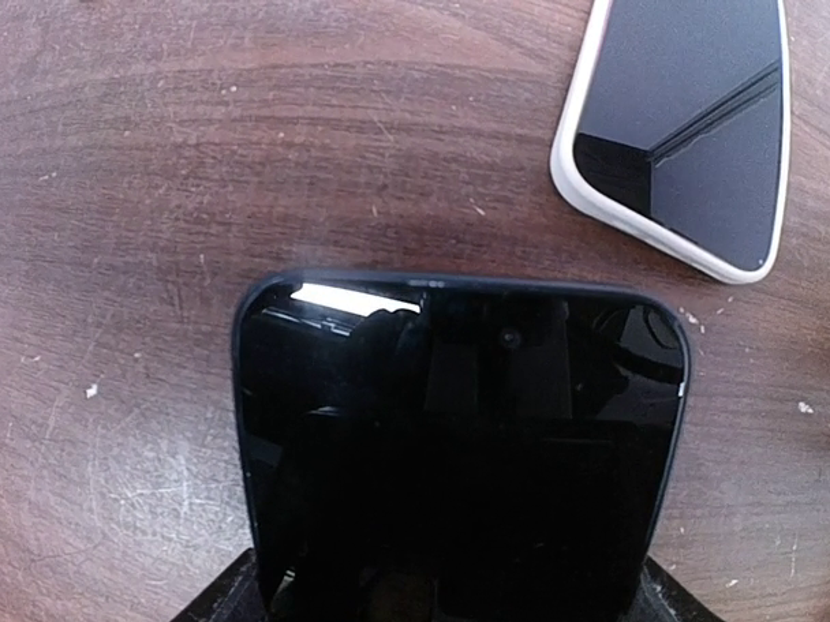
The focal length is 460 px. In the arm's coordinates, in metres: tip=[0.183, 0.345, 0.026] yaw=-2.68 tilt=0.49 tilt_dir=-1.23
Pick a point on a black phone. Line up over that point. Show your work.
Black phone: at (462, 464)
Where the gripper would land: (440, 572)
Error right in the image ≈ 0.004 m
Error up in the image ≈ 0.025 m
Image right, in the arm's axes = (cos(yaw), sin(yaw)) = (cos(-2.68), sin(-2.68)) = (-0.895, -0.445)
Image up, in the arm's axes = (-sin(yaw), cos(yaw)) = (0.445, -0.895)
Move = error right × image right + error up × image up = 0.004 × (-0.895, -0.445) + 0.025 × (0.445, -0.895) = (0.008, -0.024) m
New position = tip + move = (0.183, 0.345) + (0.008, -0.024) = (0.191, 0.321) m
Length of the move = √(0.008² + (-0.024)²) = 0.025 m
Lined up before moving (within 0.02 m)? 0.025 ≥ 0.02, so no
